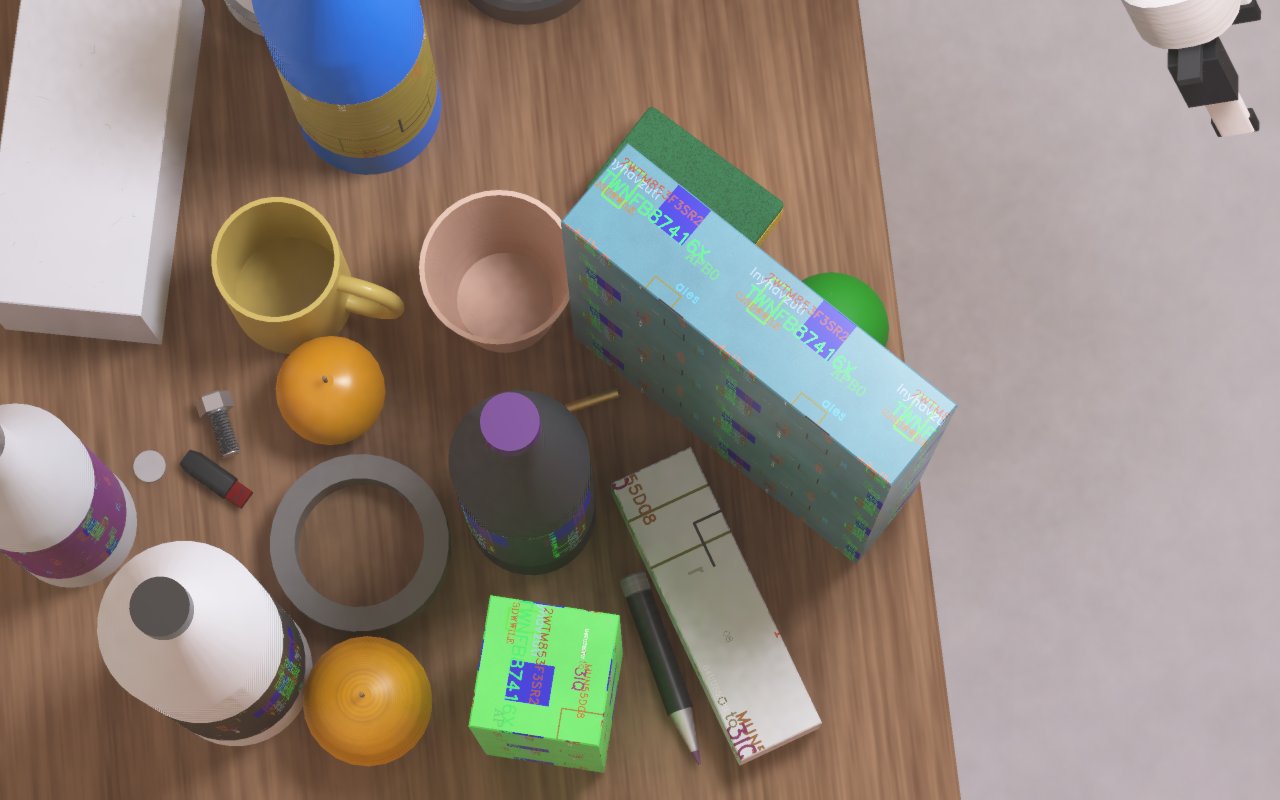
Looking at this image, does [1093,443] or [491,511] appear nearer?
[491,511]

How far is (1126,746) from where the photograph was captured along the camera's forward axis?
2623mm

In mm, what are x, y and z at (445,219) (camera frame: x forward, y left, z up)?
(1885, 112, 104)

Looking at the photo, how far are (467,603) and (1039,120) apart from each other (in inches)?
37.91

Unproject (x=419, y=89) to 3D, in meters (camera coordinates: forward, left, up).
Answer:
(1.880, 0.126, 0.178)

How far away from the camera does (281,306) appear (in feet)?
6.439

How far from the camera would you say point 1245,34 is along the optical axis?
2731 mm

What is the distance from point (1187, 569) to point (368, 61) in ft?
3.645

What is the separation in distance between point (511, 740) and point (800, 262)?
36.9 cm

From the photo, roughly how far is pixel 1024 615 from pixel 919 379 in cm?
101.5

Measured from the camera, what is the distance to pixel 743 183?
1947mm

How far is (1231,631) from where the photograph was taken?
2639 millimetres

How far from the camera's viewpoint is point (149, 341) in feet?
6.417

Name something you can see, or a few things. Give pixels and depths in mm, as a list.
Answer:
- cup [496,269]: 1966 mm
- mug [290,276]: 1966 mm

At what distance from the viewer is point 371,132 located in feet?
6.203

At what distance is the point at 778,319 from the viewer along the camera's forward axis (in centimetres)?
166.5

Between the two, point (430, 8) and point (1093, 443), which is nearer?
point (430, 8)
